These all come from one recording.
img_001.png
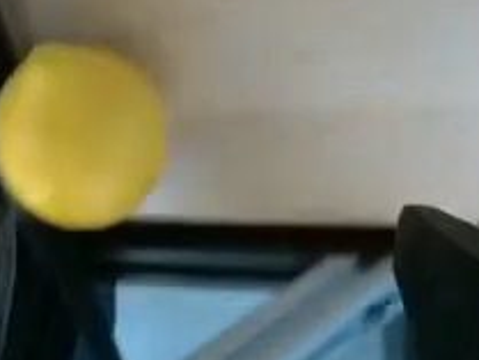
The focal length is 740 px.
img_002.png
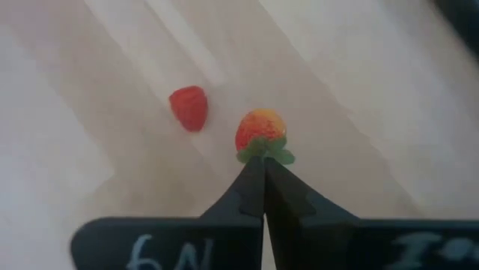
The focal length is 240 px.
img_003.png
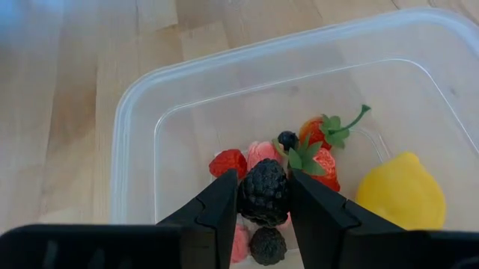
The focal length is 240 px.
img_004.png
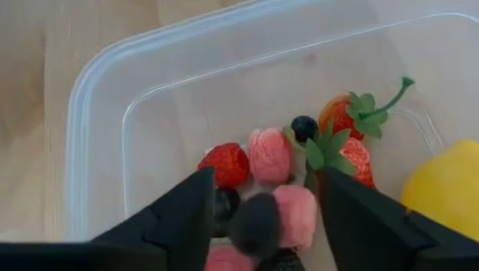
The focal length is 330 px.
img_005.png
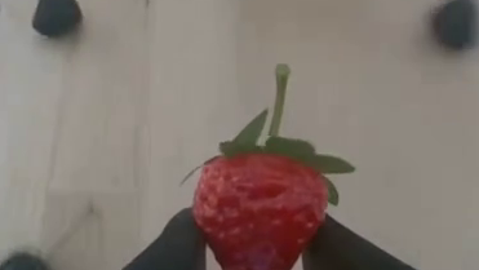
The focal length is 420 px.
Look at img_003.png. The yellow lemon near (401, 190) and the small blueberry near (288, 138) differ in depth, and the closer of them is the yellow lemon.
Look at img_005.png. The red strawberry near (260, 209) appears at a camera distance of 8.5 cm.
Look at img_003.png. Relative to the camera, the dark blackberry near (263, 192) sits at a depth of 9.5 cm.
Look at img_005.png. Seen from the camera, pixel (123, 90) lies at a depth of 21.1 cm.
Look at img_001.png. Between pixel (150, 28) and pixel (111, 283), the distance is 10.8 cm.
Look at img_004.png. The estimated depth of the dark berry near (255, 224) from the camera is 14.6 cm.
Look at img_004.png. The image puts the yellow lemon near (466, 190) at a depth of 13.5 cm.
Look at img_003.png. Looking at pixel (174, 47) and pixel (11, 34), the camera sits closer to pixel (174, 47).
